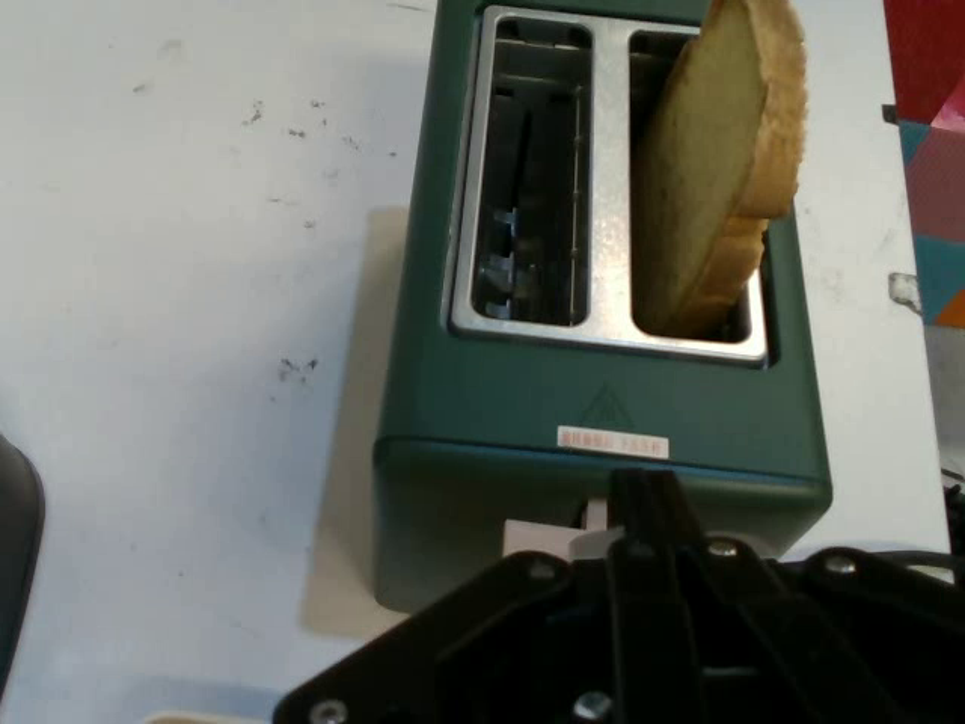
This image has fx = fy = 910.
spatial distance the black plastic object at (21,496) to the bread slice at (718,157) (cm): 31.4
